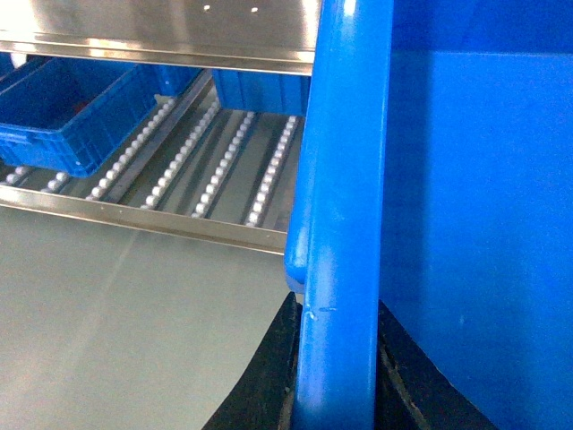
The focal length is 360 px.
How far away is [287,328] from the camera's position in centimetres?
7.9

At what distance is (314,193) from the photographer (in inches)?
3.06

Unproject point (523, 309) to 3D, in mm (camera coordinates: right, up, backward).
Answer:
(140, -53, -220)

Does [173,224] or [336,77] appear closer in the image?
[336,77]

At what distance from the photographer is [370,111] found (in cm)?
8.1

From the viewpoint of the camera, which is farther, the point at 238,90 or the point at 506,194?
the point at 238,90

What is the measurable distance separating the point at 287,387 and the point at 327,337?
1.2 cm

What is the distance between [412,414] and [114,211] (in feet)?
3.46

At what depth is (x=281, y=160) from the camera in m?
1.11

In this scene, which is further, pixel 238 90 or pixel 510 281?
pixel 238 90

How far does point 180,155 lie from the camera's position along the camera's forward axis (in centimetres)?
114.4

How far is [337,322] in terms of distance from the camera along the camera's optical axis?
7.1cm

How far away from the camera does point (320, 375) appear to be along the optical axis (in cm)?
6.7

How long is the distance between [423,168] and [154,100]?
1.29m

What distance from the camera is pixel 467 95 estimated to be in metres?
0.26

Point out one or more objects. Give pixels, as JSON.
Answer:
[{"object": "roller shelf", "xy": [206, 169]}, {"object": "blue box", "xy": [62, 112]}]

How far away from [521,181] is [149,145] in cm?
114.7

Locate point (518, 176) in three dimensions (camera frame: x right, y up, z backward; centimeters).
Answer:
(15.1, 3.2, -24.3)
